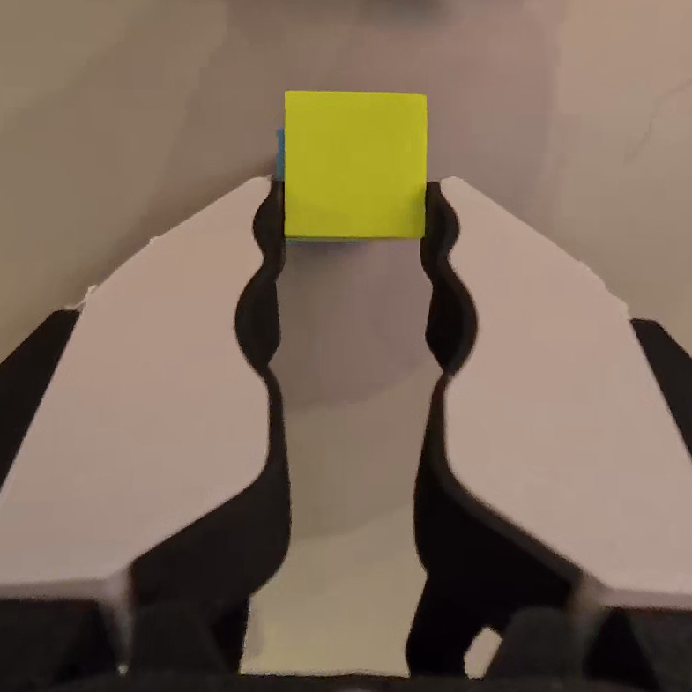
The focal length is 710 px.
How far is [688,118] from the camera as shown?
0.199 m

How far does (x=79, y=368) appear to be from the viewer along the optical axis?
85mm

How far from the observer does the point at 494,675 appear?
6.0cm

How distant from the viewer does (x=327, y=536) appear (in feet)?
0.706

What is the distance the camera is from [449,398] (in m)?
0.082

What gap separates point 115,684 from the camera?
5.6 centimetres
